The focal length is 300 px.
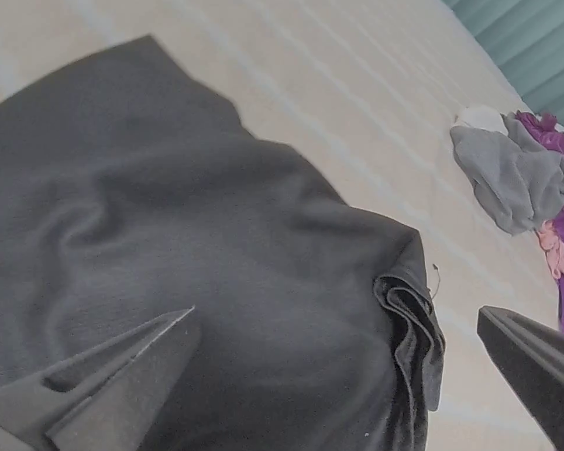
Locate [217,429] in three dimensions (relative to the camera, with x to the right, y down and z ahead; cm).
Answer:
(-3.2, 9.3, 12.9)

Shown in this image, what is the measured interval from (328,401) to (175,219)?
0.126 metres

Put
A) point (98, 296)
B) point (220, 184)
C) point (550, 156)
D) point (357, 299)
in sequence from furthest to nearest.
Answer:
point (550, 156)
point (357, 299)
point (220, 184)
point (98, 296)

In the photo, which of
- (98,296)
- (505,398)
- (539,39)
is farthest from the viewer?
(539,39)

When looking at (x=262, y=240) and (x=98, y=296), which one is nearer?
(x=98, y=296)

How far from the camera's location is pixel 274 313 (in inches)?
6.35

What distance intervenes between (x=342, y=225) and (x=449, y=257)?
0.149m

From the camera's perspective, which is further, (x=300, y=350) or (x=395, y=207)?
(x=395, y=207)

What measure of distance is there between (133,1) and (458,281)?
383 millimetres

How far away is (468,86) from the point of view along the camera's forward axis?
1.712 feet

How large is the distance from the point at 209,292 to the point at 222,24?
218 millimetres

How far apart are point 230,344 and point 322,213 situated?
0.097 metres

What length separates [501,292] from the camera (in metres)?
0.305

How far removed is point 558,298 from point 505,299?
10.04 inches

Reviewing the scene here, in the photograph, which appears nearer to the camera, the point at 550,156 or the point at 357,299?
the point at 357,299

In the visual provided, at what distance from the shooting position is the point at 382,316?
19.7 centimetres

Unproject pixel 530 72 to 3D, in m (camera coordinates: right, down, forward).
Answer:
(1.209, -0.719, 1.037)

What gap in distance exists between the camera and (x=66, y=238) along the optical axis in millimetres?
124

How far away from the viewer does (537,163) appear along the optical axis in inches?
12.39

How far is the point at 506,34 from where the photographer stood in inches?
38.62

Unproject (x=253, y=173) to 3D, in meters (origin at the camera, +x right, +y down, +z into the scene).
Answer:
(-0.018, -0.031, 0.181)

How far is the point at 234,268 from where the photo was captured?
0.159 meters

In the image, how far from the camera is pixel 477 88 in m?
0.559
